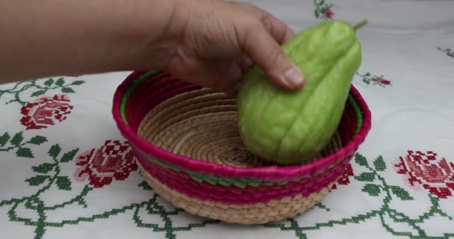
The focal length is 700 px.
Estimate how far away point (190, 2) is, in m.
0.638
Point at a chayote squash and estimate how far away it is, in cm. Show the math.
Position in the image: (304, 106)
Edges: (259, 155), (362, 22)
Span in the image = √((362 − 259)² + (155 − 22)²) = 168 px
True span ≈ 14.3 cm
Distance = focal length × true span ÷ span in the image = 700 × 14.3 ÷ 168 = 59.6 cm
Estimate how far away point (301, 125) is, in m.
0.593
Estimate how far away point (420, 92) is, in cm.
83.7
